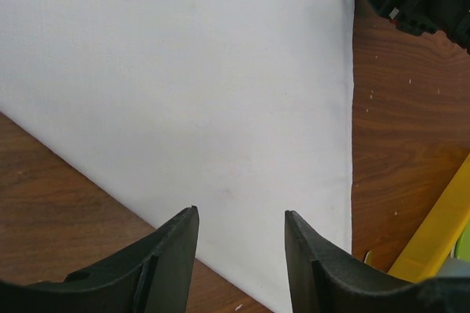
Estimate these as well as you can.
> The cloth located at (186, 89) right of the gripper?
No
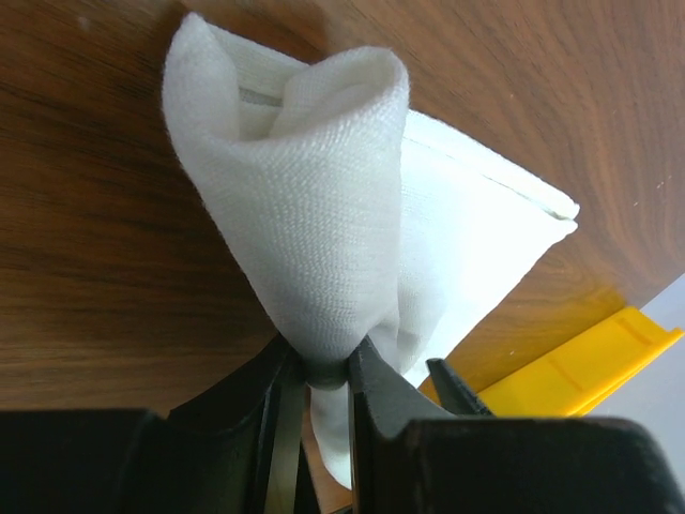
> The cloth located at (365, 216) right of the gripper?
Yes
